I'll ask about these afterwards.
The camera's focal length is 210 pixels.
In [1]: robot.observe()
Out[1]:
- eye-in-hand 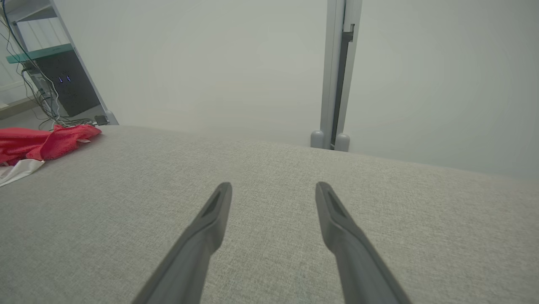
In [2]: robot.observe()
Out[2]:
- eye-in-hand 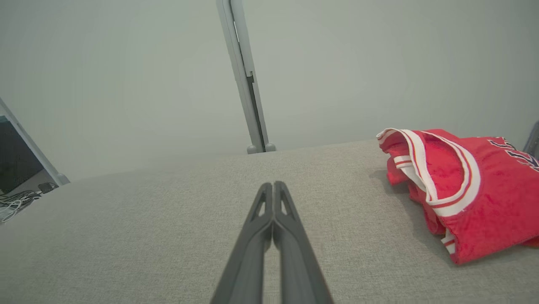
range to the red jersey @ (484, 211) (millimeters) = 200
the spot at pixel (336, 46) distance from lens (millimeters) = 618
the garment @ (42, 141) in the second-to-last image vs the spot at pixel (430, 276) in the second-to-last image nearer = spot at pixel (430, 276) in the second-to-last image
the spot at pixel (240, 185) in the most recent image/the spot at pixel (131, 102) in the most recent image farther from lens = spot at pixel (131, 102) in the most recent image
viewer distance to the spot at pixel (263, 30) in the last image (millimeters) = 613
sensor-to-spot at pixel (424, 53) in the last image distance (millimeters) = 604
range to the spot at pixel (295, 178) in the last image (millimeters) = 359
